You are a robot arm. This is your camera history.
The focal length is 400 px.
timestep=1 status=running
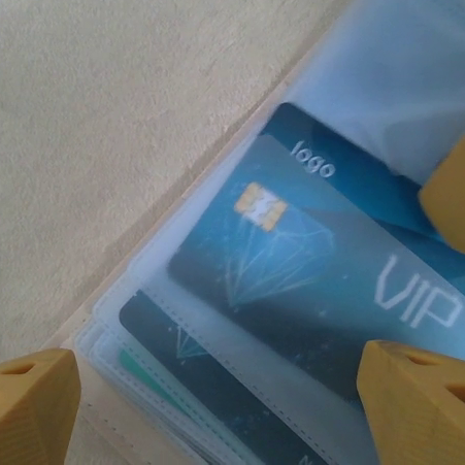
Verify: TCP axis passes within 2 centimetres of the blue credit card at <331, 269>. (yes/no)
no
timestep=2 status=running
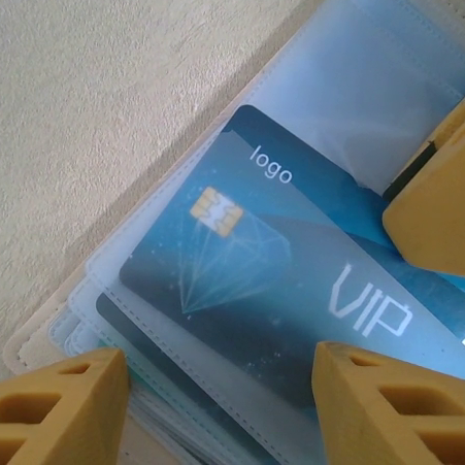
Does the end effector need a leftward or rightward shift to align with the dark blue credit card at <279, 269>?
right
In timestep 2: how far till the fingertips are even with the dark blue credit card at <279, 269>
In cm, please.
1.3 centimetres
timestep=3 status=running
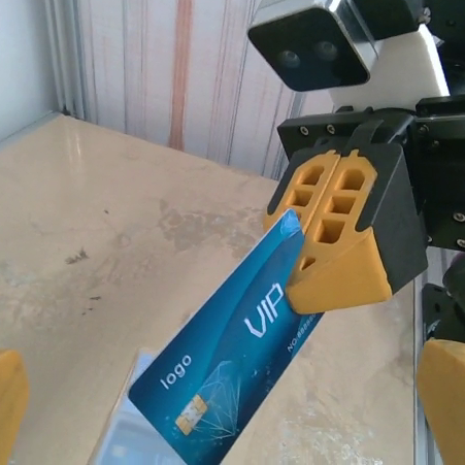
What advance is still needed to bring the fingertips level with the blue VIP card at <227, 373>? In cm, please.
2.9 centimetres
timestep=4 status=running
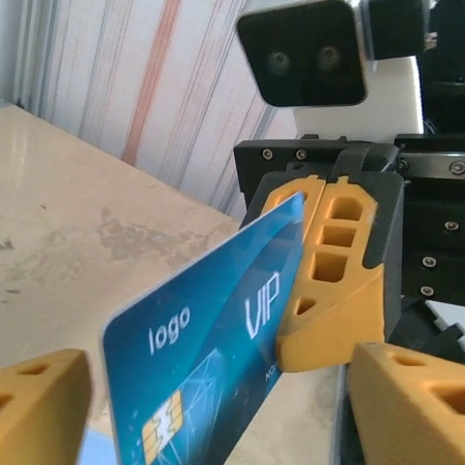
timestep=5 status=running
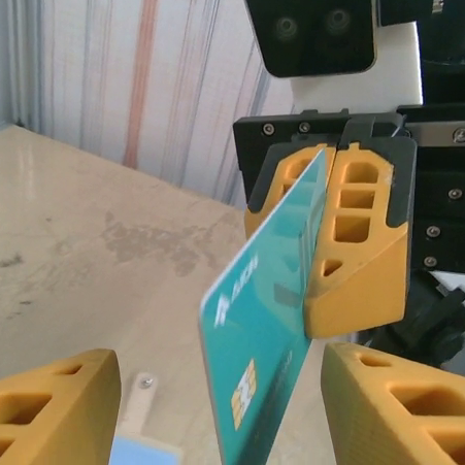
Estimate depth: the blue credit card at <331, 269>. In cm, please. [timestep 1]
10.7 centimetres
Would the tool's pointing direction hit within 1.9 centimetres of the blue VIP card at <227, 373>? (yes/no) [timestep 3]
no
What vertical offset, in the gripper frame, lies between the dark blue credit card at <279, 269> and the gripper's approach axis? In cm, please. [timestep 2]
up by 1.7 centimetres
